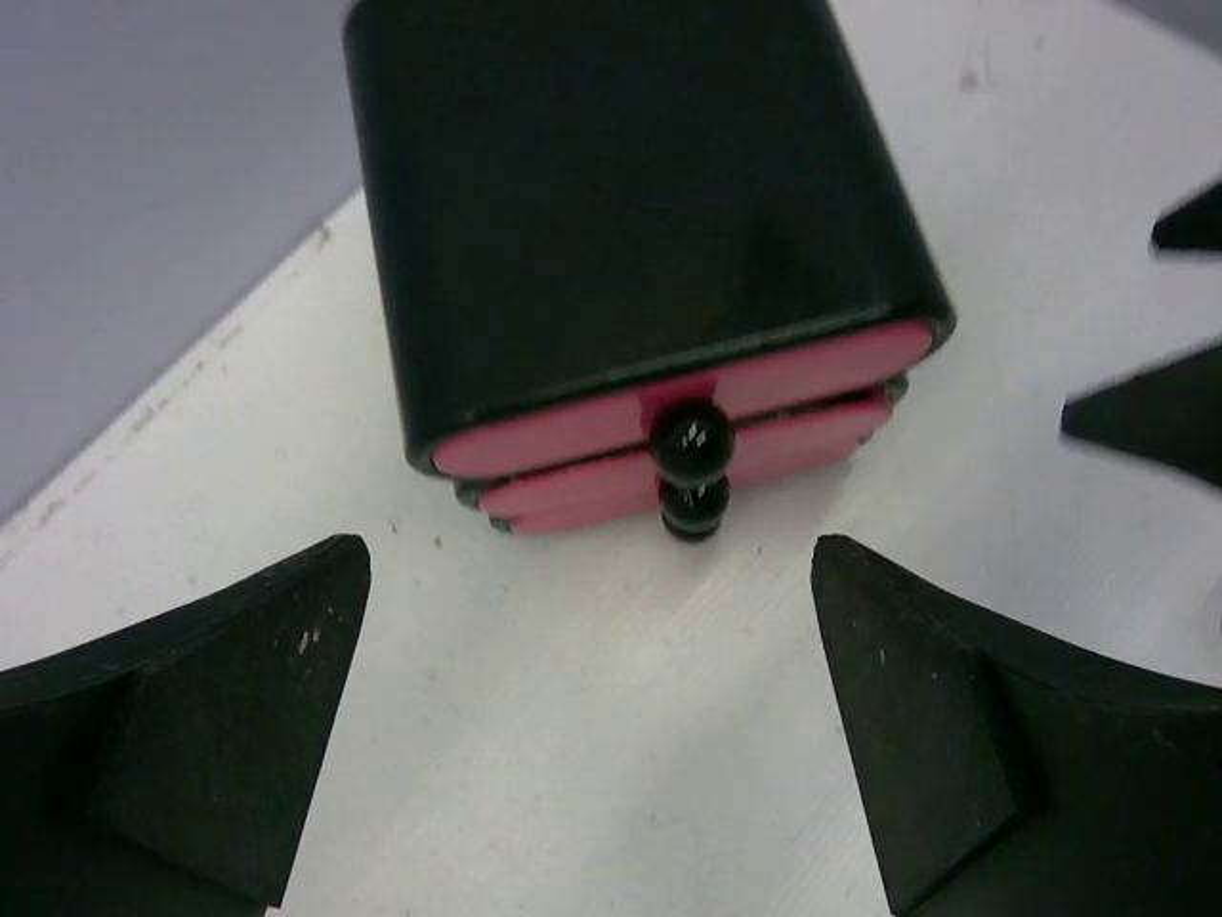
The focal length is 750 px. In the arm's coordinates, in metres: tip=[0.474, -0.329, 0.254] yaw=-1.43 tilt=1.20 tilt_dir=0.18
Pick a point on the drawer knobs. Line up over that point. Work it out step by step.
Drawer knobs: pixel (692, 446)
Going straight down, the gripper lands at: (652, 648)
Offset right in the picture ≈ 0.023 m
Offset up in the picture ≈ 0.053 m
Picture right, in the arm's axes = (cos(yaw), sin(yaw)) = (cos(-1.43), sin(-1.43)) = (0.140, -0.990)
Picture up, in the arm's axes = (-sin(yaw), cos(yaw)) = (0.990, 0.140)
Move = offset right × picture right + offset up × picture up = 0.023 × (0.140, -0.990) + 0.053 × (0.990, 0.140) = (0.056, -0.015) m
New position = tip + move = (0.474, -0.329) + (0.056, -0.015) = (0.530, -0.344) m
Distance to move = √(0.056² + (-0.015)²) = 0.058 m
Lined up already (within 0.02 m)? 0.058 ≥ 0.02, so no
